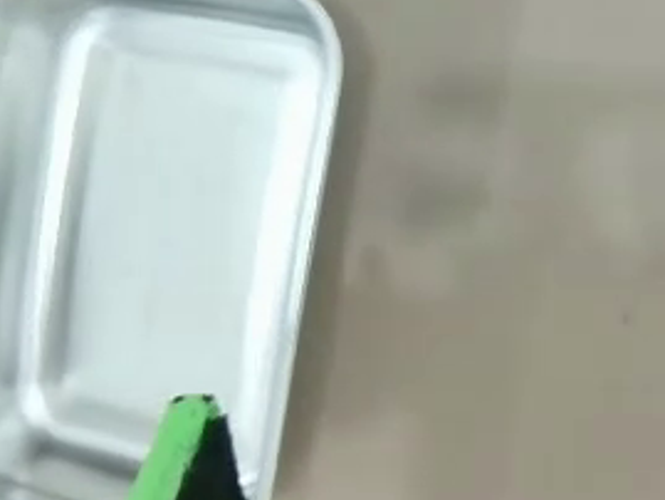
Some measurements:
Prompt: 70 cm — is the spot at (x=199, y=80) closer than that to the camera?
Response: Yes.

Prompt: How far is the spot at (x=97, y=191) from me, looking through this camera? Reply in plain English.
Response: 32.7 cm, roughly.

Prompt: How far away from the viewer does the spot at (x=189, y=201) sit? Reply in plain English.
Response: It's roughly 32.0 cm from the lens.

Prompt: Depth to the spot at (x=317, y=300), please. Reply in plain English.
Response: Approximately 31.4 cm.

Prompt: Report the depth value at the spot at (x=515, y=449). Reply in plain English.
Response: 30.5 cm.

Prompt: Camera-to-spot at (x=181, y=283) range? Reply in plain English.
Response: The depth is 32.4 cm.

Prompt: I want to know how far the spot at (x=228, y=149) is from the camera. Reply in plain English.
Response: 31.6 cm or so.

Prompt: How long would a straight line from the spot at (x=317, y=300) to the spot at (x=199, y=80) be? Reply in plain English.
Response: Around 8.8 cm.

